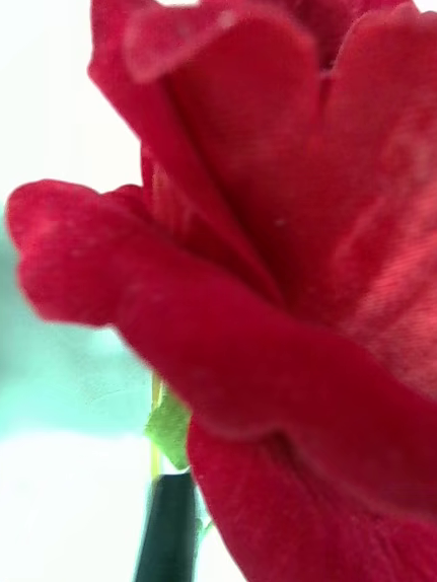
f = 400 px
- Camera-to-point (45, 387) range? Roughly is fine.
- Its depth is about 5 in.
- Who is nearer to the camera, point (24, 380) or point (14, 523)?
- Point (24, 380) is closer to the camera.
- Is distance camera to point (54, 446) smaller than 11 in?
- Yep
- Judging from the image, how far is point (2, 462) from point (14, 523)? Roughly is fine.
- About 1 in, straight-line.
- In the actual world, point (54, 446) is how far from point (24, 380)? Roughly is fine.
- About 1 in, straight-line.
